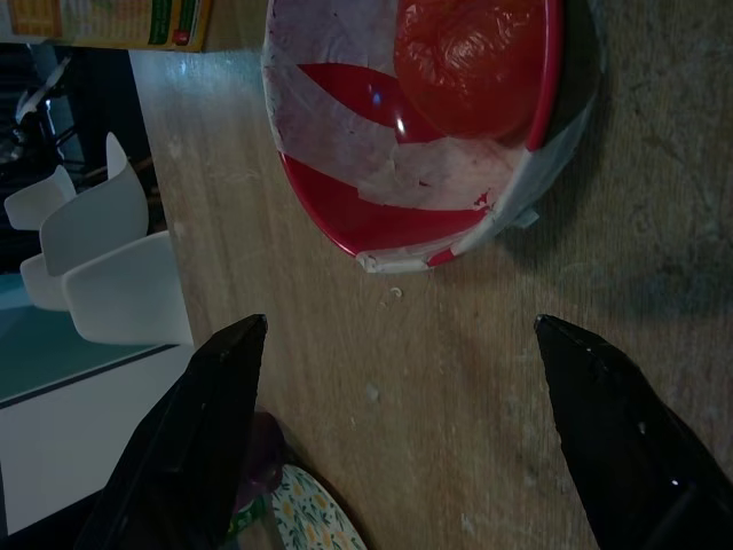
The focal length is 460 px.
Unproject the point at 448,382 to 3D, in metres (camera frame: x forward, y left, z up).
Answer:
(0.222, -0.039, -0.051)

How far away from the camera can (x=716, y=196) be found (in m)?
0.125

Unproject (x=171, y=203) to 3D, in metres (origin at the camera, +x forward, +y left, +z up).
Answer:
(0.456, 0.196, 0.073)

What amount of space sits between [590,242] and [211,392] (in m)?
0.131

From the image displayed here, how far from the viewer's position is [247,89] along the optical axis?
291 mm

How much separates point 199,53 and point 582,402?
0.341m

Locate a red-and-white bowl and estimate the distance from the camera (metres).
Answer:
(400, 171), 0.187 metres

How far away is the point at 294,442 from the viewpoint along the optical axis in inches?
14.50

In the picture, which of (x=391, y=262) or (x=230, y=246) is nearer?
(x=391, y=262)

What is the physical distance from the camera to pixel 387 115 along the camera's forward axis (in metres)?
0.189

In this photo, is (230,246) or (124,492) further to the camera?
(230,246)

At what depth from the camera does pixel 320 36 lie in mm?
169

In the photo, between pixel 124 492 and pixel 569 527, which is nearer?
pixel 124 492

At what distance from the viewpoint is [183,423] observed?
0.229 ft

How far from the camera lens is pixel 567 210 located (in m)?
0.156

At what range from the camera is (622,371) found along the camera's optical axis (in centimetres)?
7.9

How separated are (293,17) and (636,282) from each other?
0.481 feet

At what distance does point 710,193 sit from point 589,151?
0.118ft
